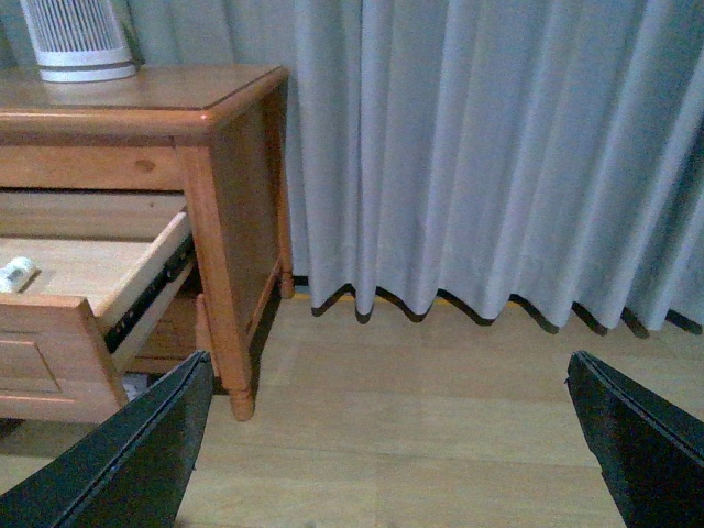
How far must I translate sideways so my jaws align with the drawer @ [57, 325]? 23.0 cm to the left, approximately.
How far to go forward till I'm level with the drawer @ [57, 325]? That'd be 18.5 cm.
